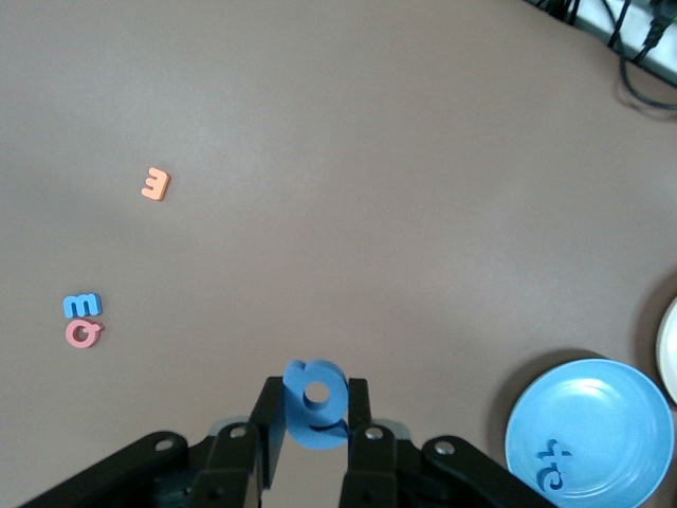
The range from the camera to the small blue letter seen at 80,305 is 451 millimetres.
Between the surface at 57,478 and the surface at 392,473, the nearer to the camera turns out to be the surface at 392,473.
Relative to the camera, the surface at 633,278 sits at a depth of 479 millimetres.
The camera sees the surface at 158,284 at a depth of 460 millimetres.
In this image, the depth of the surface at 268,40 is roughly 443 millimetres.
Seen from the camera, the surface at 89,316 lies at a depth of 459 millimetres.
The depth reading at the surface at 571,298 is 478 millimetres.
